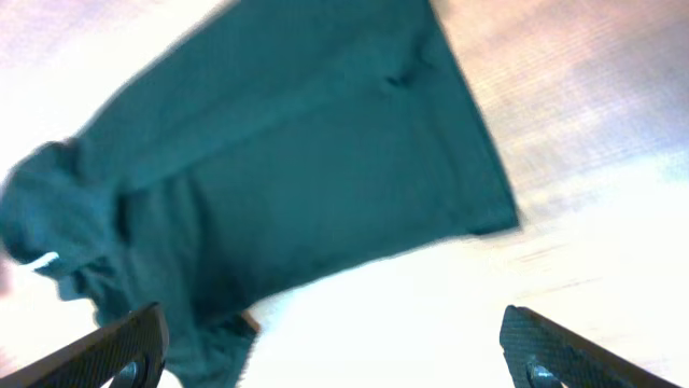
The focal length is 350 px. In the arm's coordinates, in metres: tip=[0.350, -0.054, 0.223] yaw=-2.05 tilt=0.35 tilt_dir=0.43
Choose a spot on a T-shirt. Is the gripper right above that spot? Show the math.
T-shirt: at (285, 157)
Spot straight below the gripper: (415, 178)
Error right in the picture ≈ -0.130 m
Error up in the picture ≈ 0.014 m
Picture right, in the arm's axes = (cos(yaw), sin(yaw)) = (cos(-2.05), sin(-2.05)) = (-0.461, -0.887)
Picture up, in the arm's axes = (-sin(yaw), cos(yaw)) = (0.887, -0.461)
Move = error right × picture right + error up × picture up = -0.130 × (-0.461, -0.887) + 0.014 × (0.887, -0.461) = (0.072, 0.109) m
Goal = tip + move = (0.350, -0.054) + (0.072, 0.109) = (0.422, 0.055) m
Distance to move = √(0.072² + 0.109²) = 0.131 m
Lined up (within 0.02 m)? 0.131 ≥ 0.02, so no
